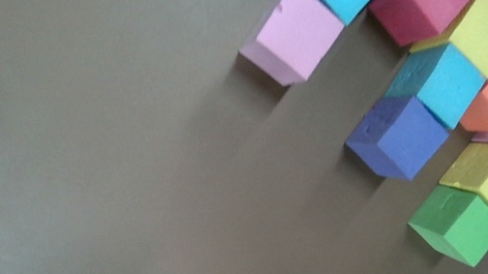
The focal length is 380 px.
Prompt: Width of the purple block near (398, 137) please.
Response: 3.1 inches

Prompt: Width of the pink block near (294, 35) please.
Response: 2.4 inches

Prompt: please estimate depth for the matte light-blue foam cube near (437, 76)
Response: 14.3 inches

